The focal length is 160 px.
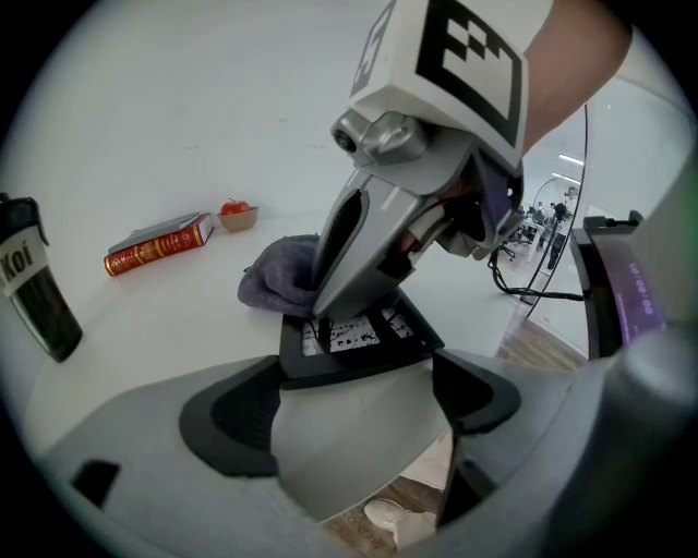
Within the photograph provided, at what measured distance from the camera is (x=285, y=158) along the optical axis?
0.442 m

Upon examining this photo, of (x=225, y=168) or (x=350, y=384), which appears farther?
(x=225, y=168)

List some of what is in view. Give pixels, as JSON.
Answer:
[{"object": "book", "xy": [158, 245]}]

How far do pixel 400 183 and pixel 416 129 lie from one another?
0.030 metres

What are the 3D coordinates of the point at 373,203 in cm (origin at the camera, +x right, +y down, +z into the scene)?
(1.4, -4.8, 10.1)

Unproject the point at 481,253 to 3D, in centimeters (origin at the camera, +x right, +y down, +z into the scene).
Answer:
(11.5, -2.1, 12.3)

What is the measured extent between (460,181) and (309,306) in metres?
0.134

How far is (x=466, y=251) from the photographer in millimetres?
123

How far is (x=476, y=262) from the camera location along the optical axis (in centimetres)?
27.5

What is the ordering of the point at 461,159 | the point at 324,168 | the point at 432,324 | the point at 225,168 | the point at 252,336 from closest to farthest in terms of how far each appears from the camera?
1. the point at 461,159
2. the point at 252,336
3. the point at 432,324
4. the point at 225,168
5. the point at 324,168

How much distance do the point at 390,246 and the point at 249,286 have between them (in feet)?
0.388

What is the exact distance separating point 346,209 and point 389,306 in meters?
0.093

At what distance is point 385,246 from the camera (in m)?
0.091

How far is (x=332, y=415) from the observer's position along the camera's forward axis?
0.078m

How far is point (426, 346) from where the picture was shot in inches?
4.39

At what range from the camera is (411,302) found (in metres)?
0.155

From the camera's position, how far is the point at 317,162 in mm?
503

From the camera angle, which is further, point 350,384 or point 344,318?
point 344,318
